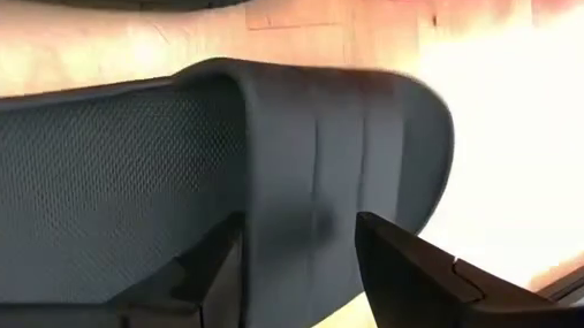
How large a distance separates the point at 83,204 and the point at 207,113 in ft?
0.151

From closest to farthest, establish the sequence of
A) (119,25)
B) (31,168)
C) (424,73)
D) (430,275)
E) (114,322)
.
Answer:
1. (114,322)
2. (430,275)
3. (31,168)
4. (119,25)
5. (424,73)

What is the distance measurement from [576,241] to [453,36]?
21.3 centimetres

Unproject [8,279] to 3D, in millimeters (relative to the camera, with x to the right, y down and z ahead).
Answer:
(-81, 33, 100)

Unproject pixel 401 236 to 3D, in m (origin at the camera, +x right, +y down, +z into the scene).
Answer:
(0.025, 0.017, 0.087)

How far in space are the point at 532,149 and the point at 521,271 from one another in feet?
0.287

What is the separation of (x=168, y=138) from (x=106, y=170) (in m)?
0.021

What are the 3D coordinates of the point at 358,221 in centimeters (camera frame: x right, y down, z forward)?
(1.8, 1.6, 10.4)

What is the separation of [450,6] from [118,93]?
0.181 m

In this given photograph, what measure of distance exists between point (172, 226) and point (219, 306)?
0.059 metres

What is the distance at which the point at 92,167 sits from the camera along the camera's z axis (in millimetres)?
106

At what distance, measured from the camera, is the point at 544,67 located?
25.6 centimetres

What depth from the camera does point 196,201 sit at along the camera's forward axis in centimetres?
12.1

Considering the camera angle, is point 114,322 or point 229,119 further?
point 229,119

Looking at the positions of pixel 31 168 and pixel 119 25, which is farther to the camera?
pixel 119 25

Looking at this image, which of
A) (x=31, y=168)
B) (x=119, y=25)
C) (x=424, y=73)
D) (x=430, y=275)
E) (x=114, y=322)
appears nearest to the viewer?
(x=114, y=322)

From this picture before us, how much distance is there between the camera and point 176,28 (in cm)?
13.8

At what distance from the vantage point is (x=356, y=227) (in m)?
0.106

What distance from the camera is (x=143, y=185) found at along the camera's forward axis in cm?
11.3

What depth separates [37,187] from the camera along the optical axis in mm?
100

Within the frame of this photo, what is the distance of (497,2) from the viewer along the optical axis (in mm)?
224

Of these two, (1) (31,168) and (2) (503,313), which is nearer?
(2) (503,313)

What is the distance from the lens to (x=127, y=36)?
0.425 ft
